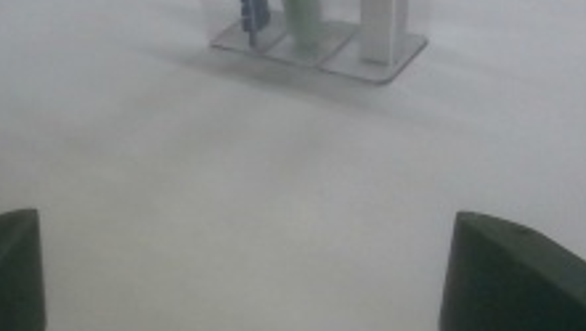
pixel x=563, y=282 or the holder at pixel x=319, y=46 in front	Pixel x=563, y=282.
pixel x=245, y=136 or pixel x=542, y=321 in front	Pixel x=542, y=321.
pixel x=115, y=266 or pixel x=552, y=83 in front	Pixel x=115, y=266.
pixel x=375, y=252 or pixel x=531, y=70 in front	Pixel x=375, y=252.
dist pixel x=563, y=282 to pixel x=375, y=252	15.9 centimeters.
